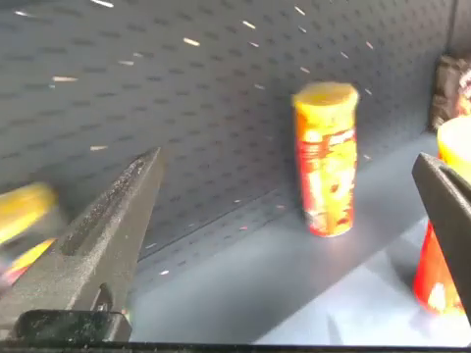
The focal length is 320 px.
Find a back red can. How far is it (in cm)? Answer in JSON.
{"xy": [327, 161], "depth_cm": 39.5}
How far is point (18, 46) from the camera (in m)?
0.260
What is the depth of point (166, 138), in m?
0.367
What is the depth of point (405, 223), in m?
0.484
